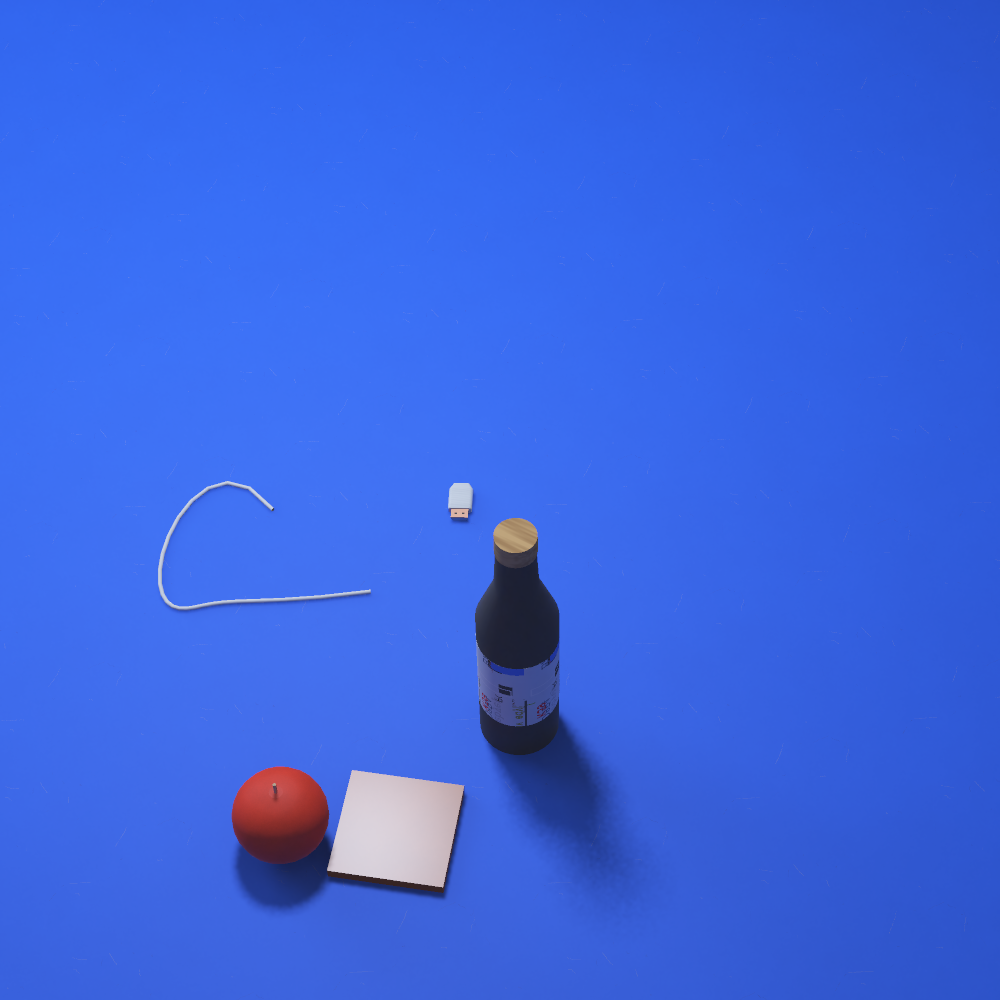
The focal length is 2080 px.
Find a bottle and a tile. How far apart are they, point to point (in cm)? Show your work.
Bottle: at (517, 646), depth ≈ 145.3 cm
Tile: at (396, 831), depth ≈ 151.4 cm
Difference across the image ≈ 16.4 cm
Depth difference = 151.4 − 145.3 = 6.1 cm
Distance = √(difference across the image² + depth difference²) = √(16.4² + 6.1²) = 17.5 cm
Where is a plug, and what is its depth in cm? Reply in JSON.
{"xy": [460, 501], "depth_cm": 170.7}
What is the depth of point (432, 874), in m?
1.491
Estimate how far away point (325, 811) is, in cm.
148.8
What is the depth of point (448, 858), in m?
1.499
